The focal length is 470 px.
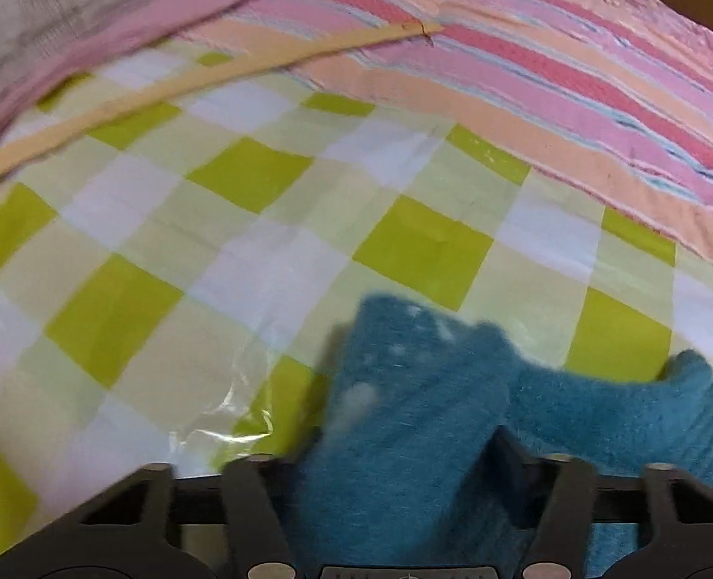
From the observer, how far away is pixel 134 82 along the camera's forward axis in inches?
12.01

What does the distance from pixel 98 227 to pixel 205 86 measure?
14.4 cm

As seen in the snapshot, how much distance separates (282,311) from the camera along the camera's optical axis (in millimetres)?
199

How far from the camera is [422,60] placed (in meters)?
0.36

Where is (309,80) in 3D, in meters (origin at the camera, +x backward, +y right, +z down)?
(-0.333, -0.039, -0.159)

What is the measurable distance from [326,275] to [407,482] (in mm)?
120

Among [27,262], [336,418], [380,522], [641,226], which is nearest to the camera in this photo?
[380,522]

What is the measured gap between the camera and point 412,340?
5.73 inches

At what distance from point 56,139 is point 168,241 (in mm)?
142

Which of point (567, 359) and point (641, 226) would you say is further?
point (641, 226)

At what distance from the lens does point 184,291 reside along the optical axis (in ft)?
0.66

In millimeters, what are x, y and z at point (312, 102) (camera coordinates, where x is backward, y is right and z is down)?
(-311, -33, -131)

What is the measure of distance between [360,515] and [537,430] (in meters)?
0.09

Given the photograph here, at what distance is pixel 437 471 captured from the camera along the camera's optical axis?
0.365 feet

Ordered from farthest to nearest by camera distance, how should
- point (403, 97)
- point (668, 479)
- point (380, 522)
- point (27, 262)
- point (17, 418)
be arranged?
point (403, 97) → point (27, 262) → point (17, 418) → point (380, 522) → point (668, 479)

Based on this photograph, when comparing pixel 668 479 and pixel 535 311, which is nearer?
pixel 668 479

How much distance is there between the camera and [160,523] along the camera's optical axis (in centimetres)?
6.5

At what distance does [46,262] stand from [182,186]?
0.282ft

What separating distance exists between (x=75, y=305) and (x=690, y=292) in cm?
33.8

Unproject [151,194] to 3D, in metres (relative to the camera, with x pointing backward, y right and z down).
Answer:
(-0.237, -0.113, -0.053)

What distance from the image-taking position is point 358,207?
0.775ft

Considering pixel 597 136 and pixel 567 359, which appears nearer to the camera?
pixel 567 359

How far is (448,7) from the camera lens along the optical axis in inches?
17.15
